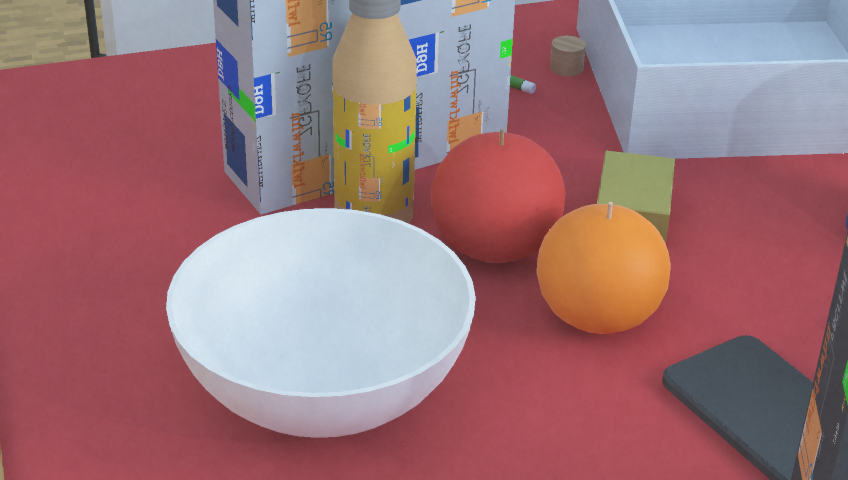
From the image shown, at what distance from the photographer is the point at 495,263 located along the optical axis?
909 mm

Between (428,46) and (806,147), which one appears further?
(806,147)

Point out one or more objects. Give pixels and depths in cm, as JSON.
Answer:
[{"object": "cylinder", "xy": [567, 55], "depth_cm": 109.2}, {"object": "bottle", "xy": [374, 112], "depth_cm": 87.9}]

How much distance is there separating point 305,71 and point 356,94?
4.7 centimetres

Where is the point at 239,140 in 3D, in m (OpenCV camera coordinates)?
(-0.117, -0.063, 0.941)

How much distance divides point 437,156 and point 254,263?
20.3 centimetres

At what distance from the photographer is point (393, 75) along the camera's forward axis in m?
0.869

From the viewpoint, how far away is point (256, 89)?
2.930 ft

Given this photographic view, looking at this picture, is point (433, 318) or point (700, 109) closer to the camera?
point (433, 318)

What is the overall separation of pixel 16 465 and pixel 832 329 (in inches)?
16.09

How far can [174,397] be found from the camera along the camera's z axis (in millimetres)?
803

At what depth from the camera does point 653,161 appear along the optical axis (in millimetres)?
952

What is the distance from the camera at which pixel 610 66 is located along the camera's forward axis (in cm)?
104.9

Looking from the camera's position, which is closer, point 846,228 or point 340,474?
point 340,474

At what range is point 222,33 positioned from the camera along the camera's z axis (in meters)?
0.914

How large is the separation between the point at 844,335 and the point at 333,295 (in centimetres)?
32.5

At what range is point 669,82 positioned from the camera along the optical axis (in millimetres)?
976

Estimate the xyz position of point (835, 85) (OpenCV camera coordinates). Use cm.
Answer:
(27.4, -10.3, 99.0)
